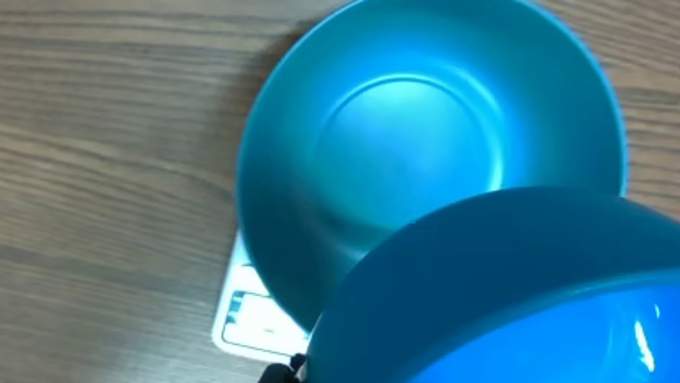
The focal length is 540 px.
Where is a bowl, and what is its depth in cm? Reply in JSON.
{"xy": [436, 102], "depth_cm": 28.0}
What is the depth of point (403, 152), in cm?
28.7
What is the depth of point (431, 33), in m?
0.247
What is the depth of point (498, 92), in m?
0.268
